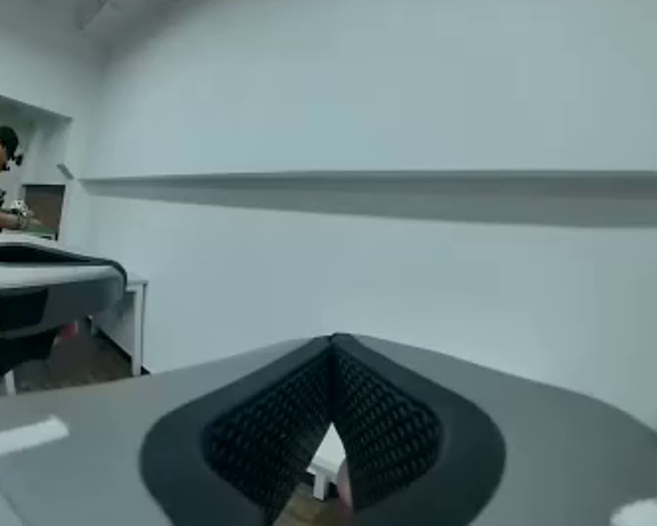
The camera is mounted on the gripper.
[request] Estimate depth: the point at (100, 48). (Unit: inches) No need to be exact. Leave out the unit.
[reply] 89
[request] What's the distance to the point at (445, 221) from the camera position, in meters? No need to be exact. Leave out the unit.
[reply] 1.01
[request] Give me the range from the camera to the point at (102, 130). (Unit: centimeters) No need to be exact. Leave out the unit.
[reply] 221
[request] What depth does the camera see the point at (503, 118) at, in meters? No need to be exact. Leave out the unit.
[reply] 0.74
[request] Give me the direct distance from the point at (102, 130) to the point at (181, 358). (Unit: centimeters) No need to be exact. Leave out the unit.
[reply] 216
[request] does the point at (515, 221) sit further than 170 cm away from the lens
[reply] no
